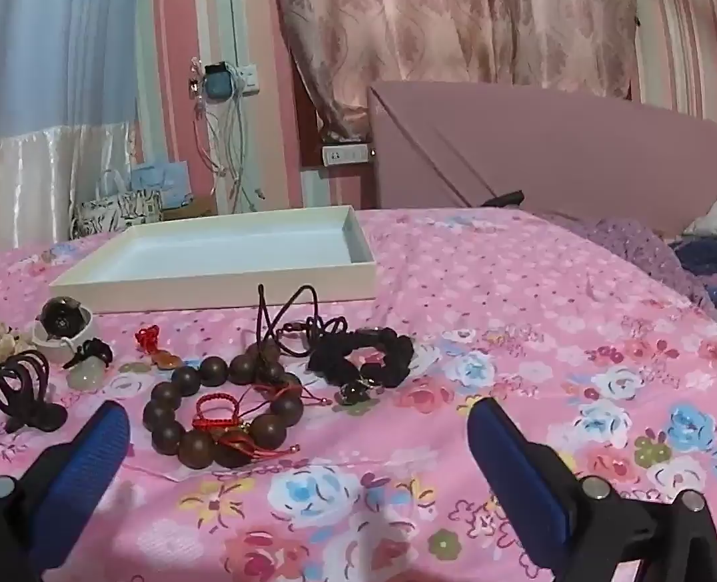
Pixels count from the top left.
Input: Estimate how far from the lens the spot at pixel (168, 506) is.
Output: 15.2 cm
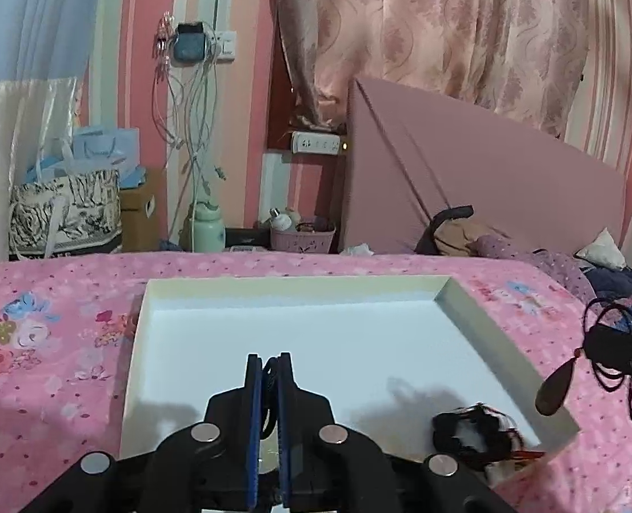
Input: Estimate how far from the lens the spot at pixel (131, 278) is.
Output: 34.0 cm
